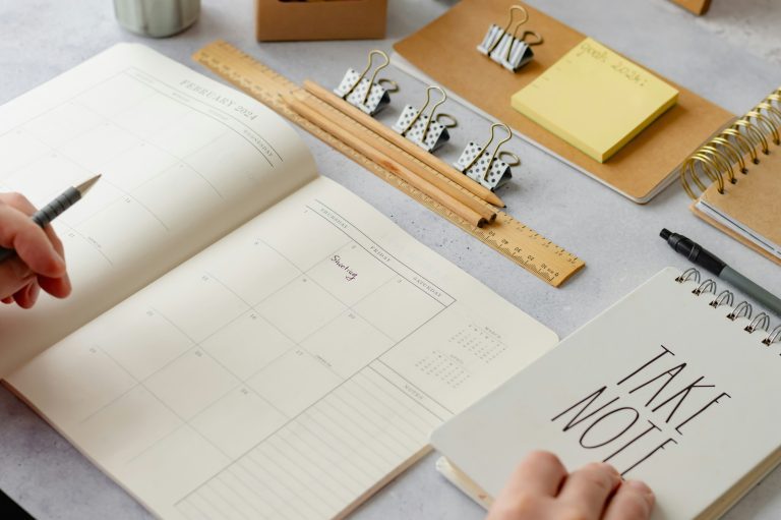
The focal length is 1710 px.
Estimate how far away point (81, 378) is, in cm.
92.1
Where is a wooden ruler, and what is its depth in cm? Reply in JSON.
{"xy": [491, 235], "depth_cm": 102.6}
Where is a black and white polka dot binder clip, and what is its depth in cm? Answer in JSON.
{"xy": [509, 42], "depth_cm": 112.8}
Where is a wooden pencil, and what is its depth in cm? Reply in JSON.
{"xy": [402, 142], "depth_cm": 106.9}
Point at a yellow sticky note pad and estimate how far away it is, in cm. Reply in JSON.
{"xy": [595, 99], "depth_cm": 109.9}
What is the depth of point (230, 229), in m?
1.001
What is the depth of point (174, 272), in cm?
97.6
